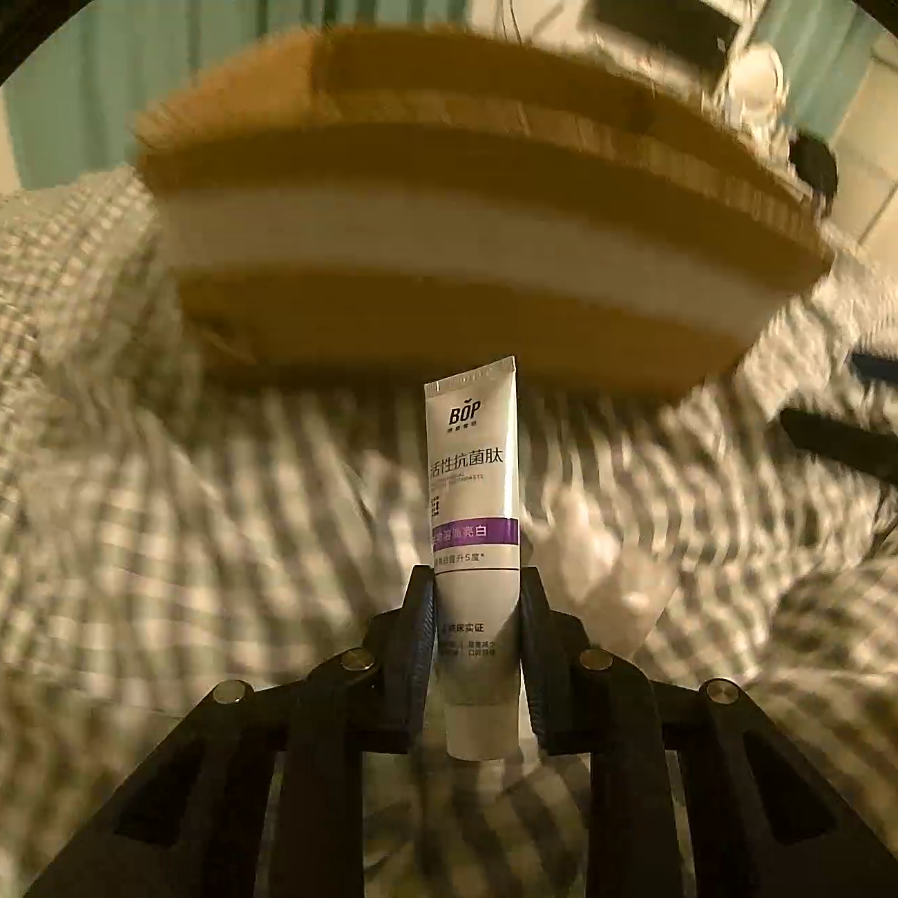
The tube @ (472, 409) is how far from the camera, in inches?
4.2 inches.
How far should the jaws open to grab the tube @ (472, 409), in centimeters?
2.2 centimeters.
